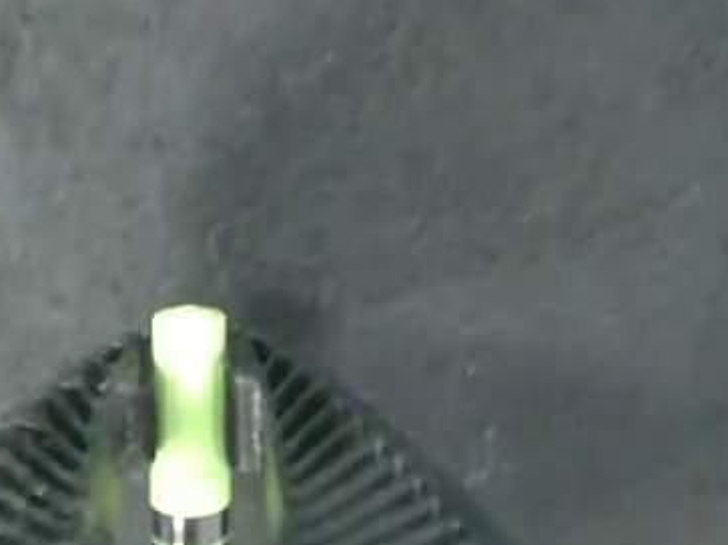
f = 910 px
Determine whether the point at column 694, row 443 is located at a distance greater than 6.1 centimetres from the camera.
Yes.
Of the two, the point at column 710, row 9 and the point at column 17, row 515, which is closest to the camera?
The point at column 17, row 515 is in front.
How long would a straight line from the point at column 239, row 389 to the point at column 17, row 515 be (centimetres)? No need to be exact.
The distance is about 3 centimetres.
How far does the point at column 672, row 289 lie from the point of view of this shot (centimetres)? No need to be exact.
I'd estimate 14 centimetres.
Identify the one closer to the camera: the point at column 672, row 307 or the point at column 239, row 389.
the point at column 239, row 389
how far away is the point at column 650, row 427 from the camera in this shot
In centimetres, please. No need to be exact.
Roughly 15 centimetres from the viewpoint.
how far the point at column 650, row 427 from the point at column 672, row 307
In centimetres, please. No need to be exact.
Straight line: 2 centimetres.
